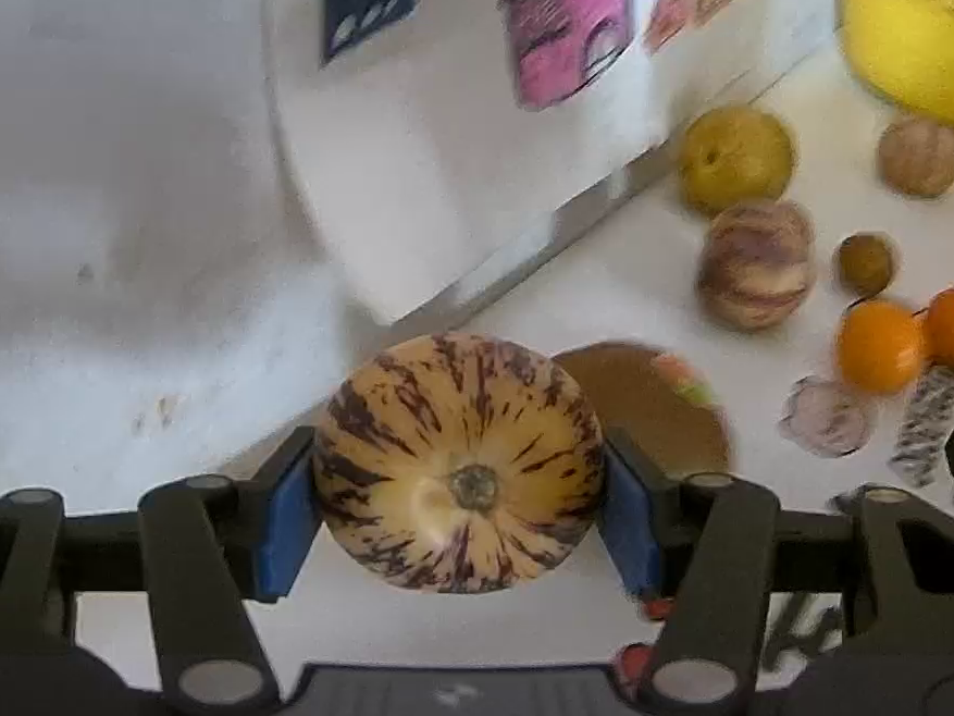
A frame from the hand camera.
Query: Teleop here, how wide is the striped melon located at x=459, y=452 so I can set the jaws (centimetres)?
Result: 4.8
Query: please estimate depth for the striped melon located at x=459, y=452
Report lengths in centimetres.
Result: 12.6
